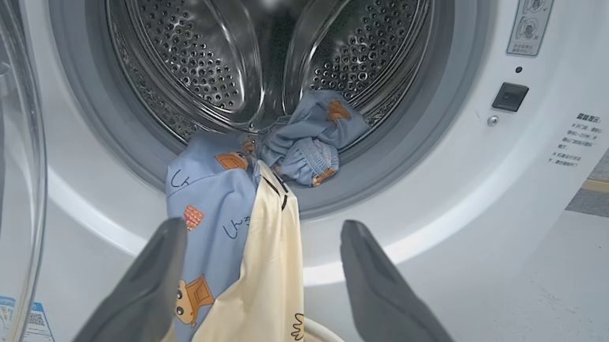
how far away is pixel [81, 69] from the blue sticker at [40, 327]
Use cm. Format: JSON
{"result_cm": 34.9}
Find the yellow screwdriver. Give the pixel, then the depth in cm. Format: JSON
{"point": null, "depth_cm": null}
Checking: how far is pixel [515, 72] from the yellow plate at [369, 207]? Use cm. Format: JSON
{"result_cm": null}
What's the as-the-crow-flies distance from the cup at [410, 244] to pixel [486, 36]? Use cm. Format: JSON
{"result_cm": null}
